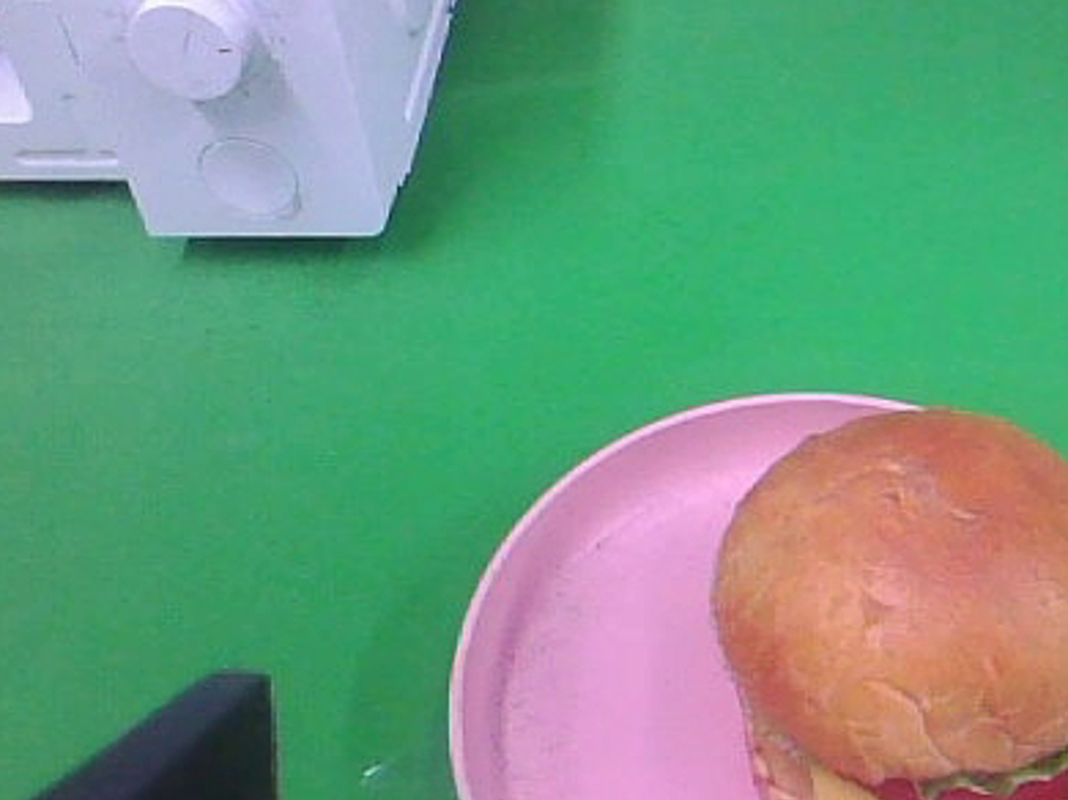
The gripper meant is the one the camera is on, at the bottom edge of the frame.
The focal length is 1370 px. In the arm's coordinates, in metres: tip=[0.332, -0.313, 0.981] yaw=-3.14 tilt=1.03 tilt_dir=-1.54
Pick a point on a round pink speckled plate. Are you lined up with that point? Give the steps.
Round pink speckled plate: at (606, 776)
Going straight down, the gripper lands: below the picture
Error right in the picture ≈ -0.025 m
Error up in the picture ≈ 0.109 m
Picture right, in the arm's axes = (cos(yaw), sin(yaw)) = (cos(-3.14), sin(-3.14)) = (-1.000, -0.002)
Picture up, in the arm's axes = (-sin(yaw), cos(yaw)) = (0.002, -1.000)
Move = error right × picture right + error up × picture up = -0.025 × (-1.000, -0.002) + 0.109 × (0.002, -1.000) = (0.025, -0.109) m
Target = tip + move = (0.332, -0.313) + (0.025, -0.109) = (0.357, -0.422) m
Distance to move = √(0.025² + (-0.109)²) = 0.112 m
Lined up (within 0.02 m)? 0.112 ≥ 0.02, so no
